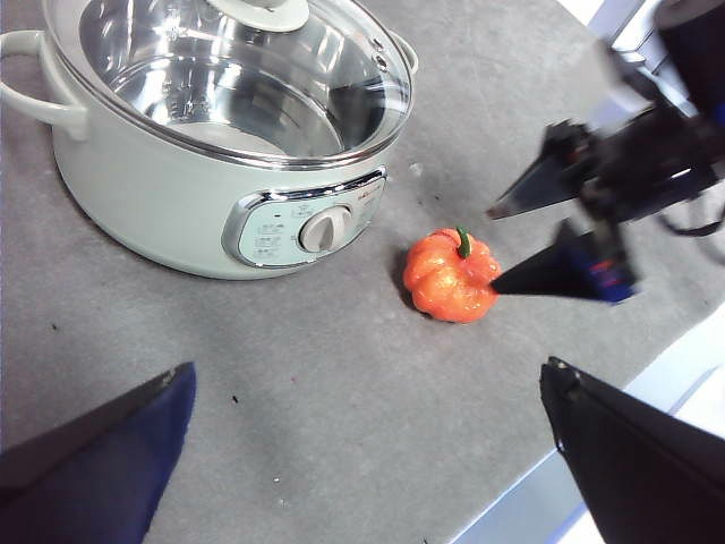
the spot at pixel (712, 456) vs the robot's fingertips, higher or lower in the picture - Lower.
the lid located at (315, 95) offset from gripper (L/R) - 0.05 meters to the left.
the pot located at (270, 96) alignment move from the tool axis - 0.09 meters to the left and 0.06 meters up.
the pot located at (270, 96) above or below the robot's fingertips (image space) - Above.
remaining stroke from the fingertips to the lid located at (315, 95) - 0.37 meters.
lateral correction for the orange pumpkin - Right.
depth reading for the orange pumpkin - 0.43 meters.
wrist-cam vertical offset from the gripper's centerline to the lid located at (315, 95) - 0.06 meters up.
